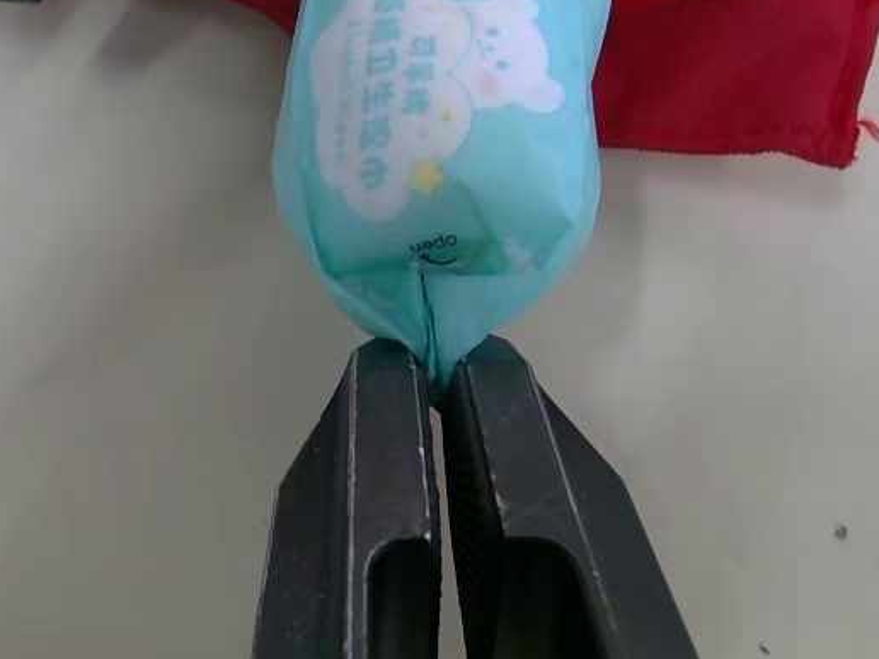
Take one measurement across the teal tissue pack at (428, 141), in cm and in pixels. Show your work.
Real size ≈ 4.5 cm
Edges: (276, 133), (597, 150)
Apparent size = √((597 − 276)² + (150 − 133)²) = 321 px
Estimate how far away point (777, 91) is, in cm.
11.7
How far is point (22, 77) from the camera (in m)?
0.150
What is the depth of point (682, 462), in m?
0.101
